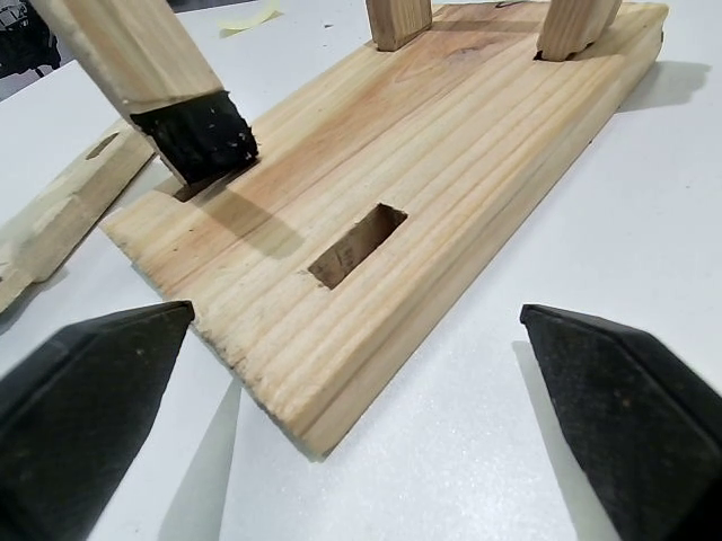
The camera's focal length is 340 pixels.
Q: What's the camera's distance to the spot at (132, 231)?
A: Around 152 millimeters
Q: How far do you reckon the spot at (522, 491) is from the spot at (108, 260)?
A: Around 206 millimeters
Q: Taking the spot at (320, 156) as the reference, how far behind it is the spot at (394, 36) in depth?
A: Around 48 millimeters
Q: Could you work out the distance between the spot at (394, 36) and the spot at (204, 157)?
A: Around 133 millimeters
Q: Range to the spot at (522, 491)?
A: Around 83 millimeters
Q: Camera-to-spot at (204, 157) range?
A: Around 155 millimeters
